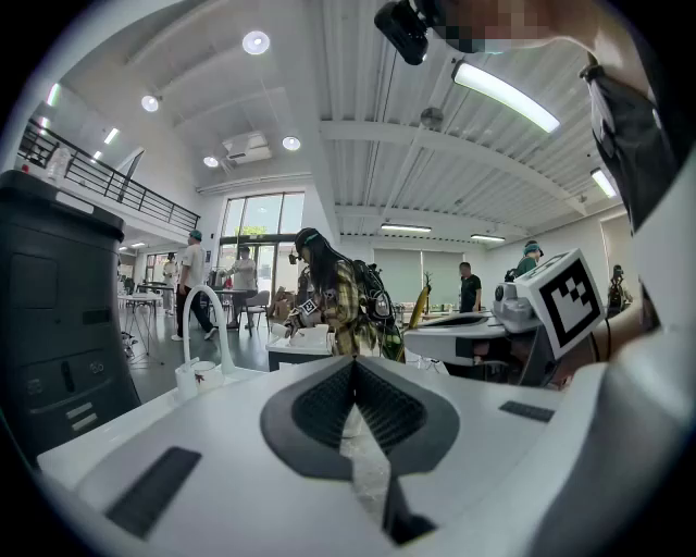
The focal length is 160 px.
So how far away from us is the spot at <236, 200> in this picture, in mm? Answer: 5038 millimeters
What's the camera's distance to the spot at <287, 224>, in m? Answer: 5.229 meters
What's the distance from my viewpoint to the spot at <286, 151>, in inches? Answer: 165.6 inches
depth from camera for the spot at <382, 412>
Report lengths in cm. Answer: 7.2 centimeters
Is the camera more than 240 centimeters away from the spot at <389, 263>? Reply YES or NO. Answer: YES
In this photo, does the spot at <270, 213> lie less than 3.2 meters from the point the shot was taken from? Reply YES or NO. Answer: NO
